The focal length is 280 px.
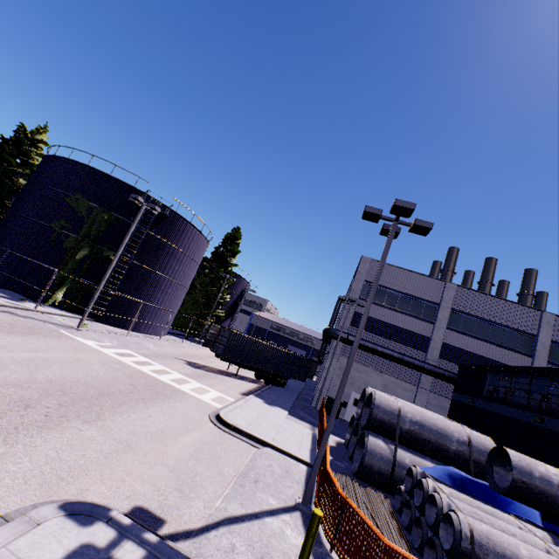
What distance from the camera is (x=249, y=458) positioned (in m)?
10.5

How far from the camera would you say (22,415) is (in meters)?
7.61

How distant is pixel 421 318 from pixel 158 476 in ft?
81.2

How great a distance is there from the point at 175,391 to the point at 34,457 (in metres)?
8.55

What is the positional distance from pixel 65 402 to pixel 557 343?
34099 mm

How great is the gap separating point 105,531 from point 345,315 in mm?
23752

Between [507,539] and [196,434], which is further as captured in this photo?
[196,434]

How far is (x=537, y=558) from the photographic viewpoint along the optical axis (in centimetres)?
668

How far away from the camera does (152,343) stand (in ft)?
81.3

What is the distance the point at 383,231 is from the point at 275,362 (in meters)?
19.6

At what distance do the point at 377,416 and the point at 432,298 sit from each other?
1685cm

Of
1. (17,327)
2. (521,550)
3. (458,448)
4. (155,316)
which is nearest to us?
(521,550)

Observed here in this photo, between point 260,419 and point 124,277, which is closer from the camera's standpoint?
point 260,419

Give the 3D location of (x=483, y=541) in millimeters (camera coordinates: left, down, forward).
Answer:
(-4954, 6375, 6789)

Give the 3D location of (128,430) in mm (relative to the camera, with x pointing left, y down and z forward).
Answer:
(4868, 4868, 9031)

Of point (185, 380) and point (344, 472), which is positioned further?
point (185, 380)

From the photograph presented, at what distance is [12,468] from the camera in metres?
5.75

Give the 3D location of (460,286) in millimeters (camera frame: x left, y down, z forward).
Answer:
(-16930, 694, 26109)

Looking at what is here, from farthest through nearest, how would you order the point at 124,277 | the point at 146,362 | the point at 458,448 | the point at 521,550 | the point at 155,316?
the point at 155,316
the point at 124,277
the point at 146,362
the point at 458,448
the point at 521,550

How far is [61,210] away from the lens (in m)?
23.7

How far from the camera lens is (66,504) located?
506 centimetres

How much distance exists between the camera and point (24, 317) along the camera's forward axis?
17.1 m

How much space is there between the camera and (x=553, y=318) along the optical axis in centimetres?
2419
